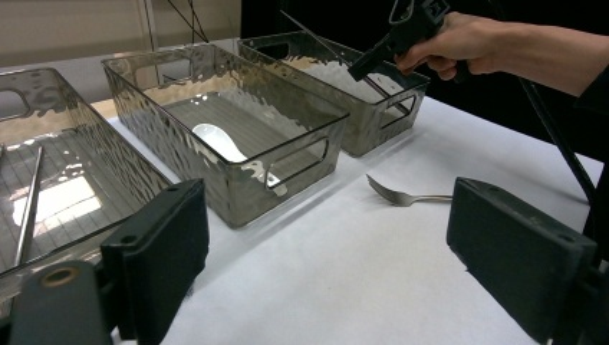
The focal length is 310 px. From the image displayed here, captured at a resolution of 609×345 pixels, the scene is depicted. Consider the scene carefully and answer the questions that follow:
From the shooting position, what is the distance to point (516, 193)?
0.381 meters

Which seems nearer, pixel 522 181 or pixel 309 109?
pixel 309 109

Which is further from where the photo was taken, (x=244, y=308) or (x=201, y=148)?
(x=201, y=148)

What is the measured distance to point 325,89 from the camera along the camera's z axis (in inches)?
15.29

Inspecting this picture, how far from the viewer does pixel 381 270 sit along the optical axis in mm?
269

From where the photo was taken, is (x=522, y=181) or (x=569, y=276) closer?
(x=569, y=276)

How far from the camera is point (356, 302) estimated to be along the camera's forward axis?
0.794ft

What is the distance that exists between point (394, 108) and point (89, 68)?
47.48 inches

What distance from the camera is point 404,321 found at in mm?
234

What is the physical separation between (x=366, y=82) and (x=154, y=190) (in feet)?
1.272

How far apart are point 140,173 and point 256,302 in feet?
0.451

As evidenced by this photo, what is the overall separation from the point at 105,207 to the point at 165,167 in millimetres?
73

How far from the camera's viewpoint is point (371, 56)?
0.406 m

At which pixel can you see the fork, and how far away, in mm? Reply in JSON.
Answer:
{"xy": [407, 199], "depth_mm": 340}

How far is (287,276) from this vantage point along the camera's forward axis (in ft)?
0.830

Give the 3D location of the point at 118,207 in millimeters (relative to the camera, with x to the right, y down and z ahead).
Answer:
(-172, 32, 287)

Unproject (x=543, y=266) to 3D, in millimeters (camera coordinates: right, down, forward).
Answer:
(51, 20, 66)

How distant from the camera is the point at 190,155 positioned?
0.928 feet
